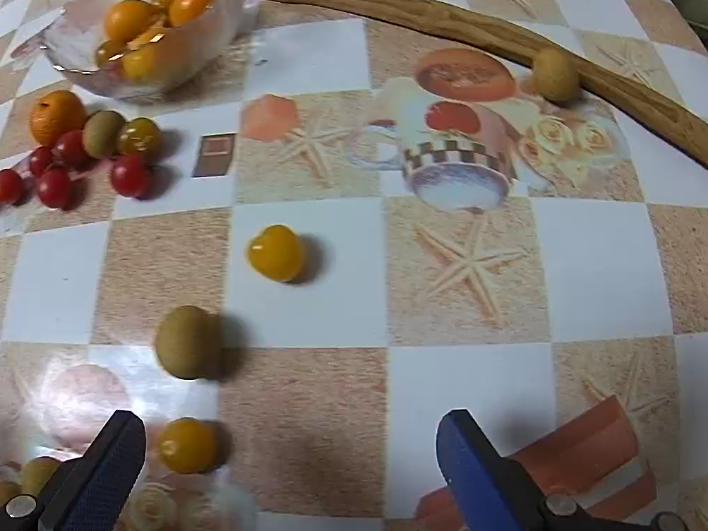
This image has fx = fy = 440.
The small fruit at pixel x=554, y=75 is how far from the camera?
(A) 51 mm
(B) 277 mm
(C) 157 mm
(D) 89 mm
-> (C) 157 mm
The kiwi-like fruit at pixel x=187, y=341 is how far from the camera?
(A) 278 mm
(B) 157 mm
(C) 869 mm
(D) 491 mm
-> (B) 157 mm
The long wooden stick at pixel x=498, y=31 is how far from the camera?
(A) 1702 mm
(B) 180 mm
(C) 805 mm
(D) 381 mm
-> (B) 180 mm
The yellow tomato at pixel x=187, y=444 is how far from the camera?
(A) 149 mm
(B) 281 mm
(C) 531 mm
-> (A) 149 mm
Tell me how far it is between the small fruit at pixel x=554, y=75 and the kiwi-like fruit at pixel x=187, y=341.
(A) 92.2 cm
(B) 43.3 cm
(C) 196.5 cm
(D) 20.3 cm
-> (D) 20.3 cm
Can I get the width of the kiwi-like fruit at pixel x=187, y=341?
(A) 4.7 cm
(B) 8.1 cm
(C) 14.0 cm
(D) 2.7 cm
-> (D) 2.7 cm
